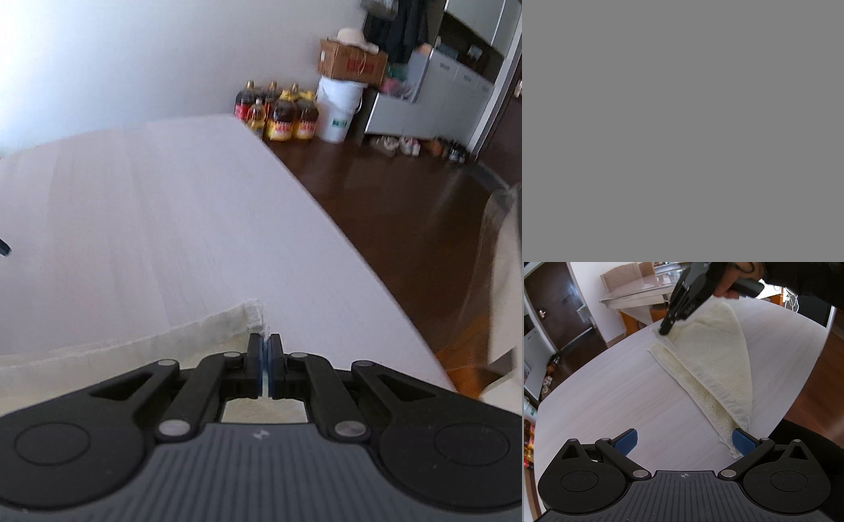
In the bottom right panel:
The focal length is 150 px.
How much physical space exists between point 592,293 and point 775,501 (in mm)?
1918

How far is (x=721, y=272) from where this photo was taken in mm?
152

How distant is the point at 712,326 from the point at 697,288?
0.447ft

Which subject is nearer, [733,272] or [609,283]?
[733,272]

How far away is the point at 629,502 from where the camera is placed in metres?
0.038

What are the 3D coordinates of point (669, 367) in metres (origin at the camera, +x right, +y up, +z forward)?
(-0.025, 0.045, 0.251)

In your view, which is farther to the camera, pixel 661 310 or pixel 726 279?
pixel 661 310

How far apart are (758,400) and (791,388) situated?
0.060 m

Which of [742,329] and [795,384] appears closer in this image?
[795,384]

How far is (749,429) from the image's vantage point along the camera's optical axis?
158 mm

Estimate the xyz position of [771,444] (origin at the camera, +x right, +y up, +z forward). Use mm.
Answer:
(59, -35, 85)

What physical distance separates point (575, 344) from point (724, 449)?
3.268 meters

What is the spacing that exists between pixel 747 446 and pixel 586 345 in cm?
269.0

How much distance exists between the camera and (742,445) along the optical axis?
119 millimetres

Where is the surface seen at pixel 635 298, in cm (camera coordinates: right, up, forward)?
(-15.3, 29.7, 38.2)

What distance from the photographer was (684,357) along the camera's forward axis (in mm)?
255

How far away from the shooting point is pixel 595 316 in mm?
1373

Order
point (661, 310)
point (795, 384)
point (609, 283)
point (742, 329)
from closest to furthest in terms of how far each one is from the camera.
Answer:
point (795, 384) → point (742, 329) → point (661, 310) → point (609, 283)

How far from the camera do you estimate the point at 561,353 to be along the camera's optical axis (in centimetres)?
224.9

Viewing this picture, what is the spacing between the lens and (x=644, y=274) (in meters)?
1.225

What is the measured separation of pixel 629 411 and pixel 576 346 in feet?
9.533

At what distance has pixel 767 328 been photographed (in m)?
0.280

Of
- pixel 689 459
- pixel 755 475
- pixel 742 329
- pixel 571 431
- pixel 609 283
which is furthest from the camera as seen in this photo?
pixel 609 283
